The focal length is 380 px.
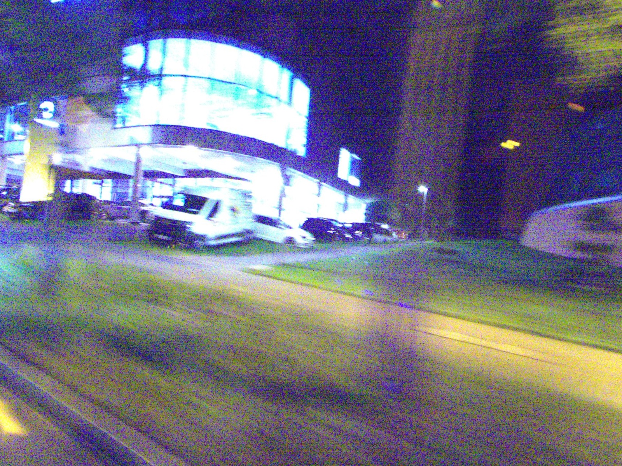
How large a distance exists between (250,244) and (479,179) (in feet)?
73.7

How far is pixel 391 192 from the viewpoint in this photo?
4952cm

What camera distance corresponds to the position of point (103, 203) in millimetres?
6422

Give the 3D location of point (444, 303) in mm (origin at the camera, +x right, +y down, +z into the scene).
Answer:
(2955, 1517, 8326)

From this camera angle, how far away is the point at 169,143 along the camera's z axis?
22495mm

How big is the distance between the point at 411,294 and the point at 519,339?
4363mm

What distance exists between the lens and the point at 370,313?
694cm

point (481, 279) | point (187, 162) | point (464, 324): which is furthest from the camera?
point (187, 162)

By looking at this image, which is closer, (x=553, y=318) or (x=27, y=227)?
(x=553, y=318)

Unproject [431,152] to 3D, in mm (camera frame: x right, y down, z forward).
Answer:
(944, -606, 2960)

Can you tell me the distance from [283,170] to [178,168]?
1223 centimetres

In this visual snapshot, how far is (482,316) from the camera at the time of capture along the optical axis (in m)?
7.43

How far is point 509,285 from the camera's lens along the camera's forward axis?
10373mm

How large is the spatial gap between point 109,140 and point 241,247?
1378 centimetres

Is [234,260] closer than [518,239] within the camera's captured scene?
Yes

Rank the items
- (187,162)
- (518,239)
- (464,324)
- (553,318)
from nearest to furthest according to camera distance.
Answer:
(464,324), (553,318), (187,162), (518,239)

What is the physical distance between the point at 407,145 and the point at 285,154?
22875mm

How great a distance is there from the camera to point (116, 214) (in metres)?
26.2

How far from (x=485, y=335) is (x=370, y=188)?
36.1 metres

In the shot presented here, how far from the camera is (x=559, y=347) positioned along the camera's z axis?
5.84 m

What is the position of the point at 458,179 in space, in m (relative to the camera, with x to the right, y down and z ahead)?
(12.99, -4.50, 33.30)

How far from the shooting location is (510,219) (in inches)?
1230

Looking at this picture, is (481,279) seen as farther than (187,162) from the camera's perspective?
No
